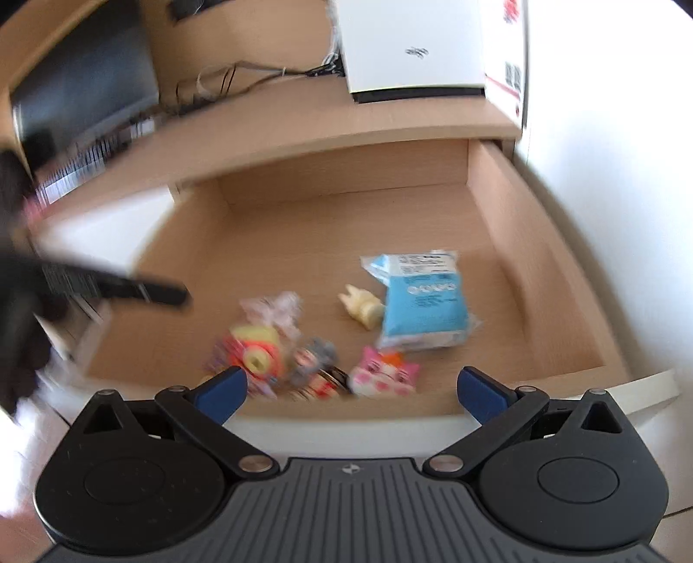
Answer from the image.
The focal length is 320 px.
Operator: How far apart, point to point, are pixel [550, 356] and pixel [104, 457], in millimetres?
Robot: approximately 294 mm
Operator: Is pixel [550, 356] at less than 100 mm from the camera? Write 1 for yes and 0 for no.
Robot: 0
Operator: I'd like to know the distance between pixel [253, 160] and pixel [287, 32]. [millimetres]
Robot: approximately 499 mm
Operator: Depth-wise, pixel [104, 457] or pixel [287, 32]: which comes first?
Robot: pixel [104, 457]
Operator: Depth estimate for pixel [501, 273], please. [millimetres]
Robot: approximately 336 mm
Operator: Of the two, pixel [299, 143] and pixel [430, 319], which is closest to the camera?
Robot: pixel [430, 319]
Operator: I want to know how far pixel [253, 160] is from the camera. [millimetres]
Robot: approximately 362 mm
